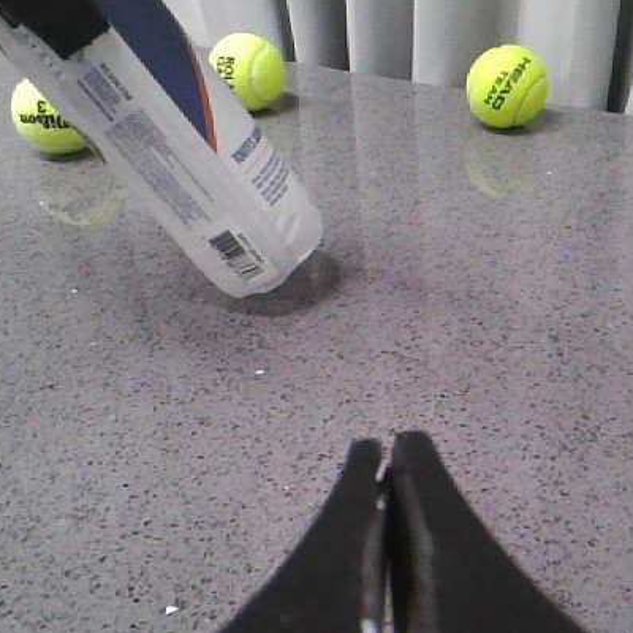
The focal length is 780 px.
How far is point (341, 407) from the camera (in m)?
0.37
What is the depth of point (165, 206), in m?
0.39
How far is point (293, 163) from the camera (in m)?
0.61
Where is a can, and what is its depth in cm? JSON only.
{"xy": [171, 141], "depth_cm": 36.7}
